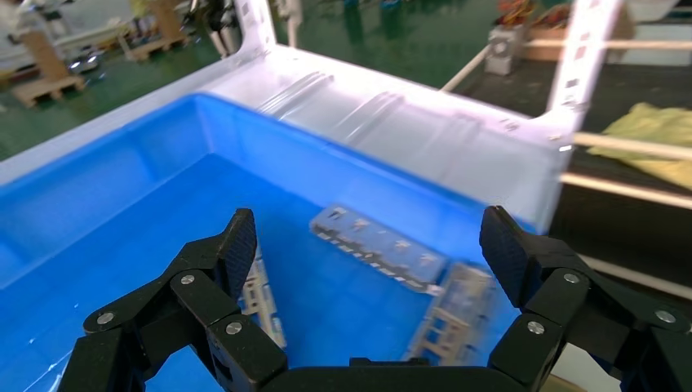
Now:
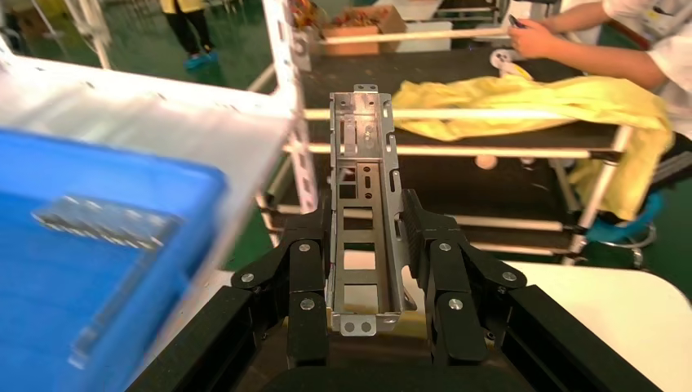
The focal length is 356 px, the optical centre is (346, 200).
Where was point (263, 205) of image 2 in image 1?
hidden
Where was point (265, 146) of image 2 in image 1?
[529, 180]
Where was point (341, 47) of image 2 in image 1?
[547, 51]
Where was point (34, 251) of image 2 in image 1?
[309, 261]
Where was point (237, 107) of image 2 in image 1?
[486, 123]
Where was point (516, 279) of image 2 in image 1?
on the gripper
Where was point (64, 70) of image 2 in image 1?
[312, 61]
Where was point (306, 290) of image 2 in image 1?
on the gripper
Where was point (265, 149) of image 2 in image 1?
[531, 184]
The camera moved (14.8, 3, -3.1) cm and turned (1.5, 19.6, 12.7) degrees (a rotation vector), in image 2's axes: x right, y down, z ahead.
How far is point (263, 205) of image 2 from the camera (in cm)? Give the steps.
Match in image 1: hidden, so can't triangulate
Depth by eye ~ 124.9 cm
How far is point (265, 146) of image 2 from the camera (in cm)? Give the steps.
Match in image 1: (529, 180)
Lens distortion: small
Without the rotation = (529, 180) rotated by (-1.5, -19.6, -12.7) degrees = (387, 168)
Shift in x = 387 - 265 = 122 px
Pixels from centre = 387 - 346 = 41 px
Depth = (focal length * move right - pixels from centre * move ahead) / shift = (356 * 14.8 - 41 * (-3.1)) / 122 = (5268.8 - (-127.1)) / 122 = 5395.9 / 122 = 44.2 cm
